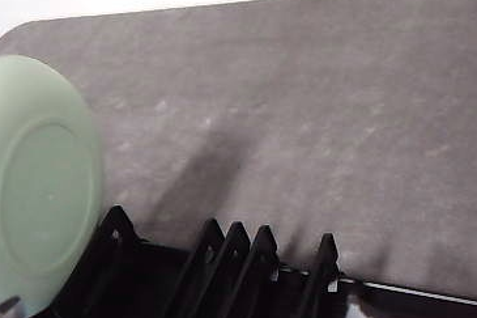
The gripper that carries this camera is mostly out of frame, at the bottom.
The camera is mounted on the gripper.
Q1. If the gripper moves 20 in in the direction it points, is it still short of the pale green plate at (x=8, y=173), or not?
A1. no

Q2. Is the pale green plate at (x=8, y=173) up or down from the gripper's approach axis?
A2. down

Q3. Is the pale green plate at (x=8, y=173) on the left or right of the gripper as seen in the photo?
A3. left

